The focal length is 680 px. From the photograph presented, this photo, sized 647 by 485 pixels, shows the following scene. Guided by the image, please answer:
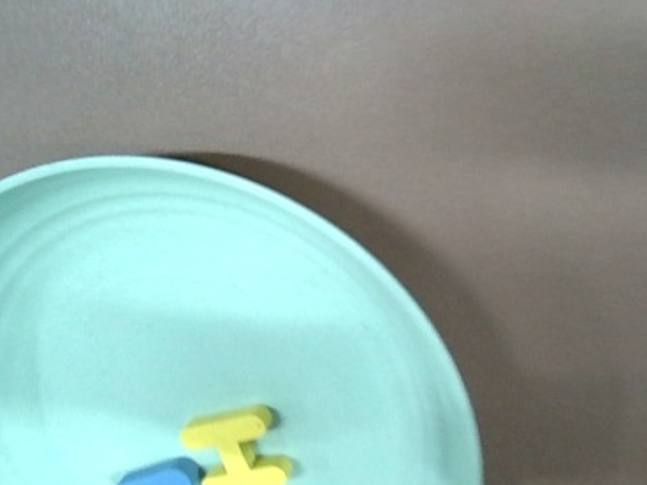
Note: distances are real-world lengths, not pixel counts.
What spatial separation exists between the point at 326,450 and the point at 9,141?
5.63 inches

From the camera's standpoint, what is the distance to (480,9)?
0.613ft

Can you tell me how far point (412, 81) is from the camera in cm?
19.5

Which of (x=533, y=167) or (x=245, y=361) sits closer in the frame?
(x=533, y=167)

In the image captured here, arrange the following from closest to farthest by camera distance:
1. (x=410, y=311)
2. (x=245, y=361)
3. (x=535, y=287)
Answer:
(x=410, y=311) < (x=535, y=287) < (x=245, y=361)

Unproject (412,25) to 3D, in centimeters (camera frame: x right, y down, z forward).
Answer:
(2.5, -5.9, 19.2)

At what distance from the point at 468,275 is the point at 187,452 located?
0.394ft

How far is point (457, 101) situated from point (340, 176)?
0.133 ft

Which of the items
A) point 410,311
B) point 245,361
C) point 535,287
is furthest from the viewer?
point 245,361

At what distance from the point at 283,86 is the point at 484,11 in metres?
0.060

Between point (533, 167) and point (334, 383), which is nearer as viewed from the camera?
point (533, 167)

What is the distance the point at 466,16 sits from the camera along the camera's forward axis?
0.188 metres

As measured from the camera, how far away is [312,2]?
0.196 m

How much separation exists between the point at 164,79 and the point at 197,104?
0.47 inches

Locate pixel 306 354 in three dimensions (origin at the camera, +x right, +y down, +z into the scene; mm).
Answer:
(-5, 37, 222)

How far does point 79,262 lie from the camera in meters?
0.230

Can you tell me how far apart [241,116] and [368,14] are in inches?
1.84

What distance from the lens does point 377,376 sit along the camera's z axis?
0.714ft

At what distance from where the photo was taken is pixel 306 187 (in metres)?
0.210

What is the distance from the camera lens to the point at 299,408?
0.228 m

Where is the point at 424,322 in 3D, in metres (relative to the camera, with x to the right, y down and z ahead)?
(0.028, 0.022, 0.183)

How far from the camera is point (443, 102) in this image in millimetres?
195

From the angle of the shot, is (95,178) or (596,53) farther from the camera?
(95,178)
